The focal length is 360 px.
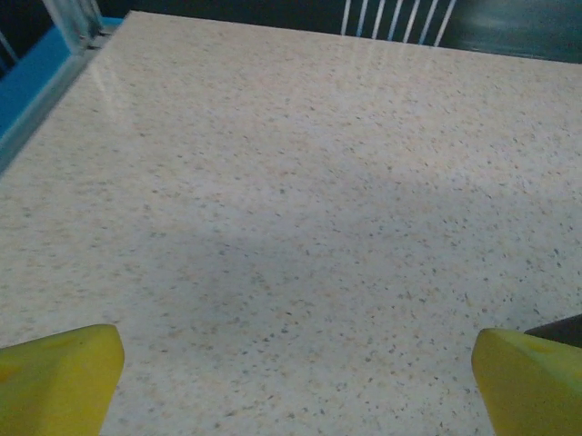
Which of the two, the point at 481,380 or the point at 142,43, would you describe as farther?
the point at 142,43

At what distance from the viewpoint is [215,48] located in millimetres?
388

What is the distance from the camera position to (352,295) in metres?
0.235

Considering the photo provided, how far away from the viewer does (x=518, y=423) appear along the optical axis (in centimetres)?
7.5

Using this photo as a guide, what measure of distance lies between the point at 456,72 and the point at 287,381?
363 mm

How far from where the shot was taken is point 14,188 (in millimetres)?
270

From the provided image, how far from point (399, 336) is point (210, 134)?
22.2 centimetres

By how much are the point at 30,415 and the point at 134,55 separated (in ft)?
1.284

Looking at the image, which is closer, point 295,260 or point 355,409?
point 355,409

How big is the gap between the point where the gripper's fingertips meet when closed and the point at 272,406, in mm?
125

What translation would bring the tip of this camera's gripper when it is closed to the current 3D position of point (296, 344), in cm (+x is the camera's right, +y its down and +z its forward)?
(0.2, 4.3, 12.2)

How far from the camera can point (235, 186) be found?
0.281 metres

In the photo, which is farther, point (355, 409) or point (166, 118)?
point (166, 118)

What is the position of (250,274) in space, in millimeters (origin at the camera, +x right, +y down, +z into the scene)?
(-27, 39, 239)

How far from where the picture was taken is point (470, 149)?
1.046ft

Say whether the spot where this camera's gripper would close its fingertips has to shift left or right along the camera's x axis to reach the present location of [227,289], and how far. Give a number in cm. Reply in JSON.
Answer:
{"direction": "left", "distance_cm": 4.3}

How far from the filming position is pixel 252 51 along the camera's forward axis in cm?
38.8

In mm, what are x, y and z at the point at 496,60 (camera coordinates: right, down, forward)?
(237, -181, 404)

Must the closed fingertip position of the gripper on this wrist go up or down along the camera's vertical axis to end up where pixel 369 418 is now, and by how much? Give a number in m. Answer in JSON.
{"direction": "down", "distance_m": 0.077}

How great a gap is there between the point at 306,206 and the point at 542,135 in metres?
0.246

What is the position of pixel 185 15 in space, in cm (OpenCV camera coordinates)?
(-12.7, -24.3, 42.2)

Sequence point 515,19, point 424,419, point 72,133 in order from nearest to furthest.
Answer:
point 424,419 → point 72,133 → point 515,19

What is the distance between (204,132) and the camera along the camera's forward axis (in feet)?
1.030

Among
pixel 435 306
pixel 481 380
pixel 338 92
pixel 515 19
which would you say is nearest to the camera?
pixel 481 380

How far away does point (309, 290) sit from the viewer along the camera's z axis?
235 mm

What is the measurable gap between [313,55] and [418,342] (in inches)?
12.30

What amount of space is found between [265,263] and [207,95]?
0.623 feet
